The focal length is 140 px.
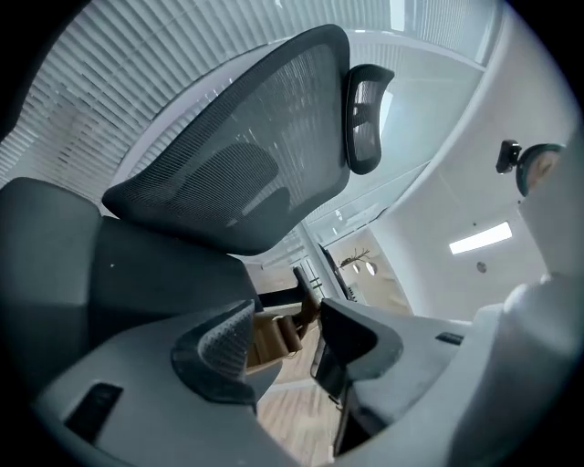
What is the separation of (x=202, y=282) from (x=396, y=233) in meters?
3.763

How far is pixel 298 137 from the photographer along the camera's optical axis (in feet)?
0.874

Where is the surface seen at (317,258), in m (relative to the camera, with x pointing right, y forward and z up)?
(0.135, 0.695, -0.130)

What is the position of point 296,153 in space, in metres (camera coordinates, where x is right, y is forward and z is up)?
(0.012, 0.295, 0.187)

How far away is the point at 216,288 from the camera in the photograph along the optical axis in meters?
0.334

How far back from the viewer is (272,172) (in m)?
0.291

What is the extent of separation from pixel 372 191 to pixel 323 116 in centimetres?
118.6

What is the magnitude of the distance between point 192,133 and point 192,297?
0.314m

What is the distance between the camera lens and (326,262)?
671mm

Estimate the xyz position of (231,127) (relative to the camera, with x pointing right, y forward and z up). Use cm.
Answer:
(-9.2, 17.2, 16.5)

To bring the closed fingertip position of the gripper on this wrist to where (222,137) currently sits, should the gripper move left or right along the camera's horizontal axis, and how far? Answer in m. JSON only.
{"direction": "left", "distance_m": 0.113}

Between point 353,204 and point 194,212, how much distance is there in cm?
133.0

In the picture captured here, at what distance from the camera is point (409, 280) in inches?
102.65

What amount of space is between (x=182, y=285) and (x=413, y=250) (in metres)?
3.991

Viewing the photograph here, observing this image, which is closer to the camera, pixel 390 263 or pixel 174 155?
pixel 174 155

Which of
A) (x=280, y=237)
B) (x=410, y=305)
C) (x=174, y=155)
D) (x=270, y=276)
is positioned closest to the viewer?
(x=174, y=155)

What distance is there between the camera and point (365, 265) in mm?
4387

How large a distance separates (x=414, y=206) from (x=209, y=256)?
3.797 m

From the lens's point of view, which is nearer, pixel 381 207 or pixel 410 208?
pixel 381 207

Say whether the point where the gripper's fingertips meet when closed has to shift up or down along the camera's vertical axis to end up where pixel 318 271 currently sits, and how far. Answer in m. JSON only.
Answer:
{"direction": "down", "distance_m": 0.142}

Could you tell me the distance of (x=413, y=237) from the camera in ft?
8.724

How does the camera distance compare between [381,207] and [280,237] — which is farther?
[381,207]

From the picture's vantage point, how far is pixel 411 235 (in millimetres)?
2694

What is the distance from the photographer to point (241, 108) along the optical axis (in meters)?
0.161

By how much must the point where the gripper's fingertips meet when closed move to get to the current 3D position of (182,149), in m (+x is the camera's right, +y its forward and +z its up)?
(-0.156, 0.031, 0.168)

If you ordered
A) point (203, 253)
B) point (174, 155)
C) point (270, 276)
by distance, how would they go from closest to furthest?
point (174, 155)
point (203, 253)
point (270, 276)

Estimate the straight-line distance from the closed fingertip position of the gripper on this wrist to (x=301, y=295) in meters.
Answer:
0.406
